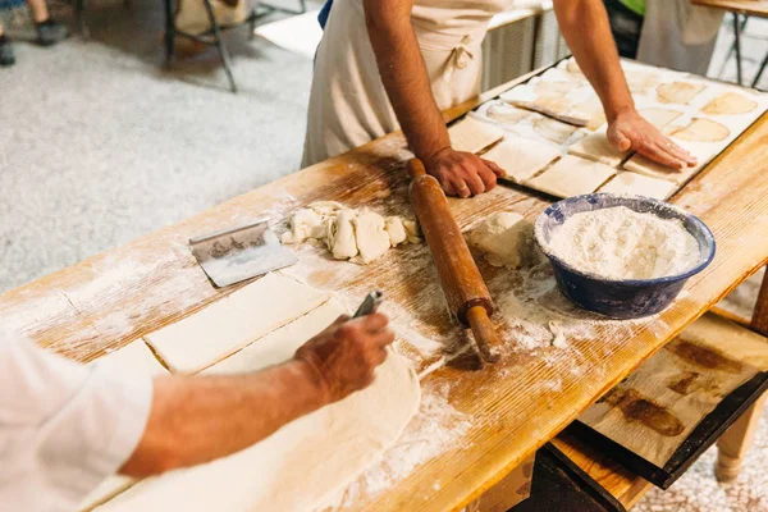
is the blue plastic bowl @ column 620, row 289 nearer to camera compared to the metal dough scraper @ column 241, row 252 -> Yep
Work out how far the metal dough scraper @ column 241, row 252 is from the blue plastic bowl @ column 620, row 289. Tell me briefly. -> Straight line: 55 cm.
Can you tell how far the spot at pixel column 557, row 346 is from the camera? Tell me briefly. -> Roughly 128 cm.
